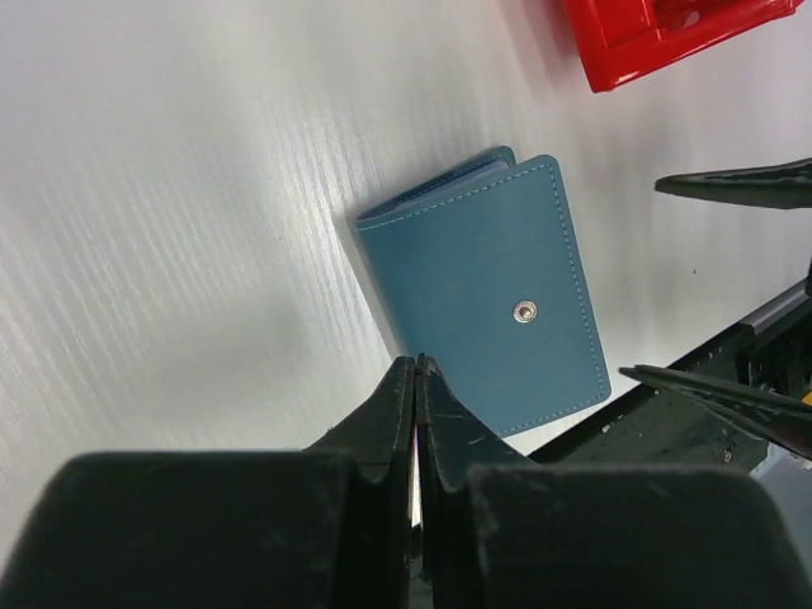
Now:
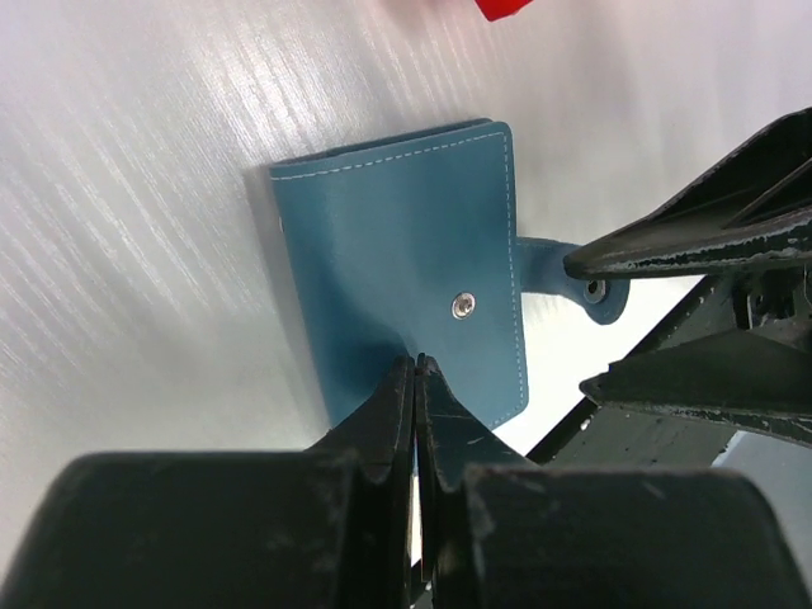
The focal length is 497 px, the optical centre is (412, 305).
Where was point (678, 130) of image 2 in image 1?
[704, 210]
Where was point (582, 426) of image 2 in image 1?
[603, 430]
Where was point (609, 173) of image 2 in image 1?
[650, 227]
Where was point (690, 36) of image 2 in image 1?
[719, 145]
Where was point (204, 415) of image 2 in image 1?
[355, 308]
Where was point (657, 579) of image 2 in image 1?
on the gripper
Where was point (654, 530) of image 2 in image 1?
on the gripper
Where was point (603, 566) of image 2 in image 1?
on the gripper
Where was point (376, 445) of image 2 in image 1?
on the gripper
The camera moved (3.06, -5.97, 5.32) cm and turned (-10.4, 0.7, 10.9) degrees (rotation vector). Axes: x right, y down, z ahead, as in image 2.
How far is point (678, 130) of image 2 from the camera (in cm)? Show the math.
Same point in image 1: (704, 210)
Lens distortion: small
With the camera's turn undone = (704, 210) rotated by (10.4, -0.7, -10.9) degrees = (681, 56)
Disparity in y = 56 − 130 = -74 px
Pixels from centre = 56 − 305 = -249 px
Depth = (focal length × move down − pixels from centre × move ahead) ÷ disparity = (497 × (-5.97) − (-249) × 5.32) ÷ (-74) = (-2967.09 − (-1324.68)) ÷ (-74) = -1642.41 ÷ (-74) = 22.2 cm
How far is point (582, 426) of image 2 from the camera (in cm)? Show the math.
Same point in image 1: (603, 430)
Lens distortion: small
With the camera's turn undone = (603, 430) rotated by (10.4, -0.7, -10.9) degrees = (603, 301)
Disparity in y = 301 − 426 = -125 px
Pixels from centre = 301 − 305 = -4 px
Depth = (focal length × move down − pixels from centre × move ahead) ÷ disparity = (497 × (-5.97) − (-4) × 5.32) ÷ (-125) = (-2967.09 − (-21.28)) ÷ (-125) = -2945.81 ÷ (-125) = 23.6 cm
